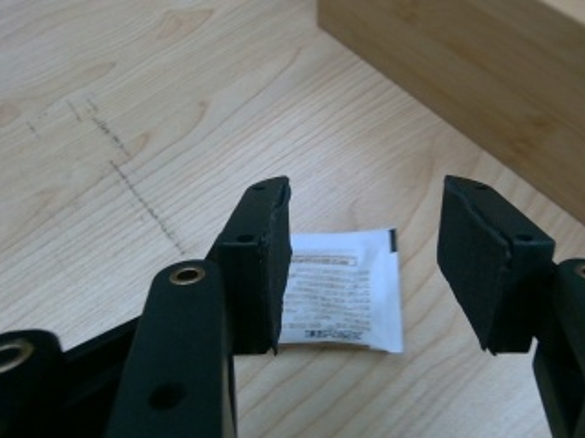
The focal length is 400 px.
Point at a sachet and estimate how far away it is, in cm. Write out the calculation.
Location: (344, 292)
Edge pixels: (340, 232), (340, 344)
Span in pixels = 344 - 232 = 112 px
True span ≈ 4.6 cm
Distance = focal length · true span / span in pixels = 400 · 4.6 / 112 = 16.4 cm
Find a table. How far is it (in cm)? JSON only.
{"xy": [88, 137], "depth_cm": 19.2}
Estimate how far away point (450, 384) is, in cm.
14.4
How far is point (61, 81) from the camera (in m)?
0.209
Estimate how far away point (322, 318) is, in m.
0.145
